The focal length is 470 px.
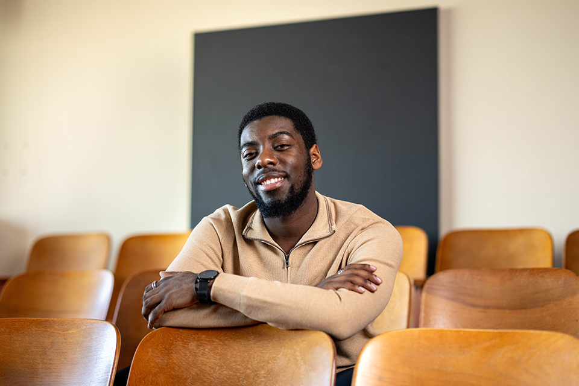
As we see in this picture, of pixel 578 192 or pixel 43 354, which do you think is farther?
pixel 578 192

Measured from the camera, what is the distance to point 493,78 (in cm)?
340

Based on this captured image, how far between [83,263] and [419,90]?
287 centimetres

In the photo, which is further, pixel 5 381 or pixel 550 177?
pixel 550 177

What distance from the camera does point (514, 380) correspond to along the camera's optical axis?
1007 millimetres

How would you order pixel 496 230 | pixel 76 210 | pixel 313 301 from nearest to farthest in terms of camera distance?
pixel 313 301 < pixel 496 230 < pixel 76 210

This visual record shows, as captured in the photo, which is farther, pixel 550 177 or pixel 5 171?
pixel 5 171

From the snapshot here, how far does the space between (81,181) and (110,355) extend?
10.1ft

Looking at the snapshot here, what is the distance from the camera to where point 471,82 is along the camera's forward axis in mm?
3434

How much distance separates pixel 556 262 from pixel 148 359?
2854 mm

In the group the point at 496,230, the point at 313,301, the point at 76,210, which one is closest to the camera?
the point at 313,301

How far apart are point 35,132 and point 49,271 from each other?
6.84 feet

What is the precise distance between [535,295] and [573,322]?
0.56 feet

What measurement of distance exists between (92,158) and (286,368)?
11.2ft

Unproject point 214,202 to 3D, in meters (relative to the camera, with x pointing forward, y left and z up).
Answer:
(3.73, 0.59, -0.08)

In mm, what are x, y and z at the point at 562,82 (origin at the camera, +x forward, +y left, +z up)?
(3262, -1891, 767)

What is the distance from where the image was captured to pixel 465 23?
3.49m

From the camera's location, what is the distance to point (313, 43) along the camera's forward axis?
144 inches

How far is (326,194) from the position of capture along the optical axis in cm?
350

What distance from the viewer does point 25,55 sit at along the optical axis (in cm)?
429

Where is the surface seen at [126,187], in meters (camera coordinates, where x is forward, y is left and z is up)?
(4.01, 1.39, 0.05)

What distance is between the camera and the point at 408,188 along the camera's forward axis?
3.36 metres

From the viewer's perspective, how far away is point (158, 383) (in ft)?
4.21
